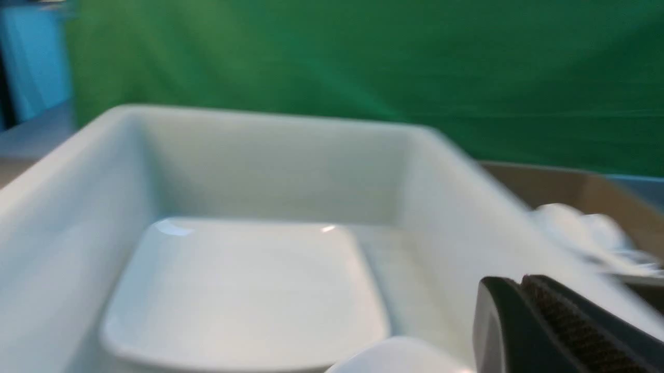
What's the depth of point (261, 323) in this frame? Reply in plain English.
Roughly 0.392 m.

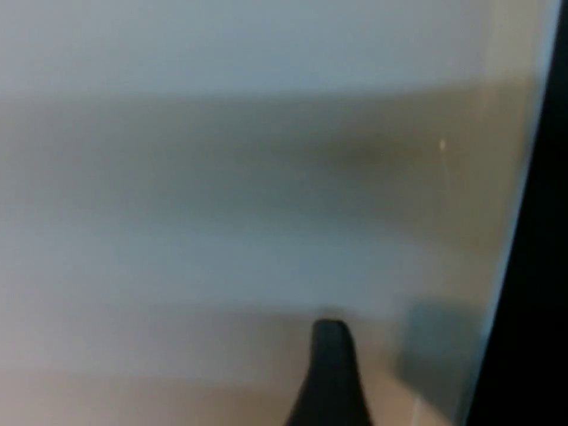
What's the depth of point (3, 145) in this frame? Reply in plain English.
Roughly 0.132 m.

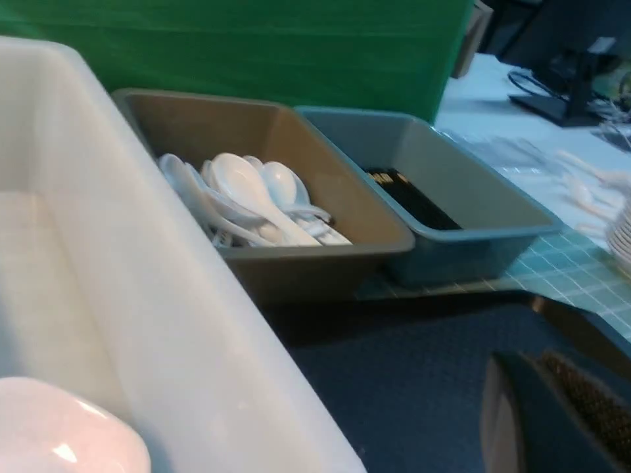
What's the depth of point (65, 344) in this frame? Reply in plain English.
Roughly 0.442 m.

